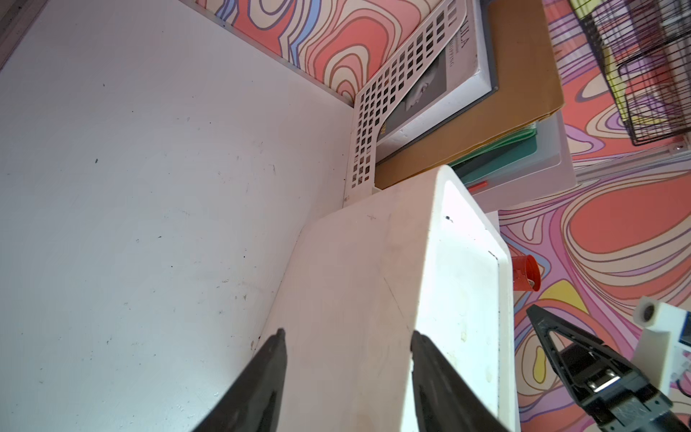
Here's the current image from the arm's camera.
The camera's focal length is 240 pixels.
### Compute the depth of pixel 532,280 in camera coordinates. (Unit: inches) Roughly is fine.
About 27in.

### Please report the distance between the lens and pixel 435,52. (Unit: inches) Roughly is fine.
I'd say 15in.

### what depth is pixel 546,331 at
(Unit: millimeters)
About 309mm from the camera.

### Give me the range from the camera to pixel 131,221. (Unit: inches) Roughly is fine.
I'd estimate 12in.

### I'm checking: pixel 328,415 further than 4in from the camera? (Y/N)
Y

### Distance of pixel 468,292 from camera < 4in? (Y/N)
N

